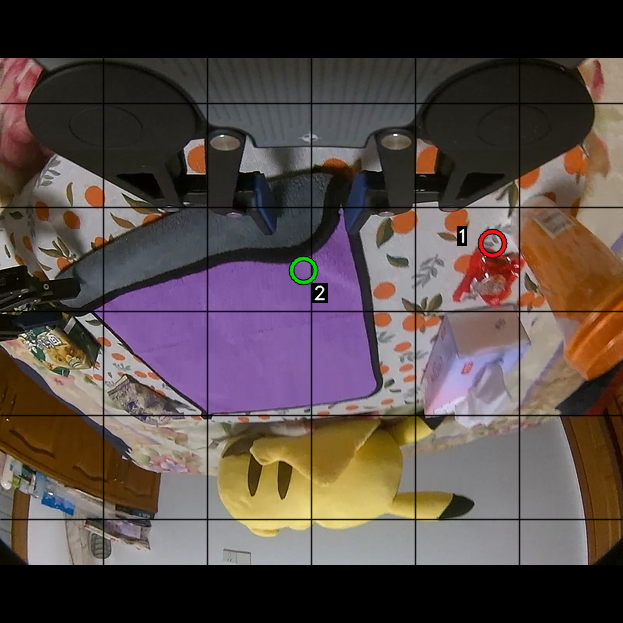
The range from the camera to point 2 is 22.8cm.
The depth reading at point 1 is 21.0cm.
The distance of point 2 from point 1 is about 16.5cm.
